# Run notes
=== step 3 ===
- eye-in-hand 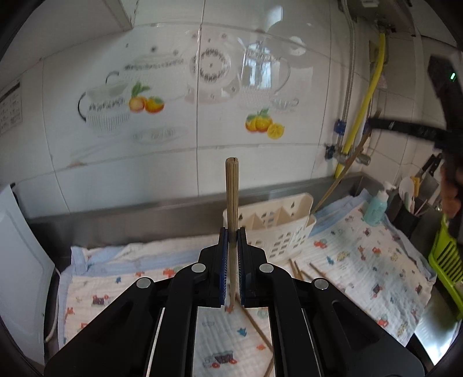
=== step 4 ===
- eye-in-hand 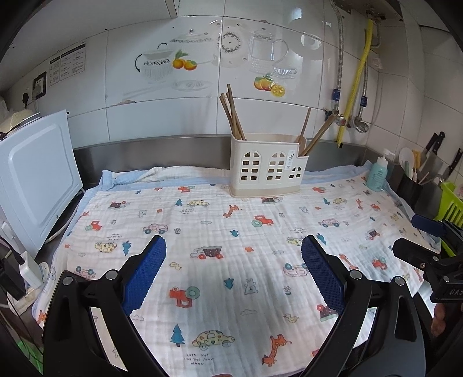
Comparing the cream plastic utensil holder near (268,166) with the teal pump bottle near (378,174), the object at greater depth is the teal pump bottle.
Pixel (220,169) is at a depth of 0.526m.
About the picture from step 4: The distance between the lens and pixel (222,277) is 0.247m.
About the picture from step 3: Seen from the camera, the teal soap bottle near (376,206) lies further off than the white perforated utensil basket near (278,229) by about 0.178m.
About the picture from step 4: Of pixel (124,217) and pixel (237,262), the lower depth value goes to pixel (237,262).
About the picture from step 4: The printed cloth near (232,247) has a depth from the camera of 0.301m.
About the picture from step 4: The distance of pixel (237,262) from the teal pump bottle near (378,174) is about 0.578m.
